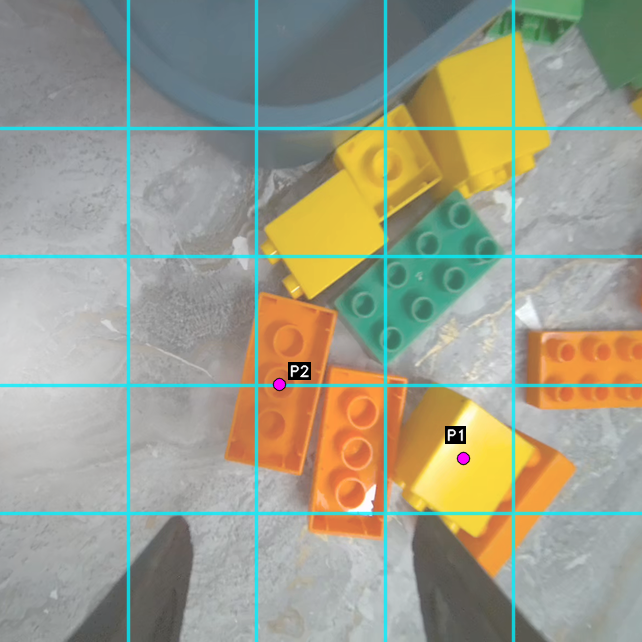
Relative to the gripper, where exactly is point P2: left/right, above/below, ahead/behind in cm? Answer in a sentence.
In the tool frame, point P2 is offset from the fingertips by 0.7 centimetres left, 0.0 centimetres up and 6.2 centimetres forward.

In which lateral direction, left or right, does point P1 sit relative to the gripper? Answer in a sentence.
Aligning the TCP with point P1 requires a shift to the right.

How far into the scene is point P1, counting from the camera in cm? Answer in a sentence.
Point P1 sits 13.7 centimetres from the camera.

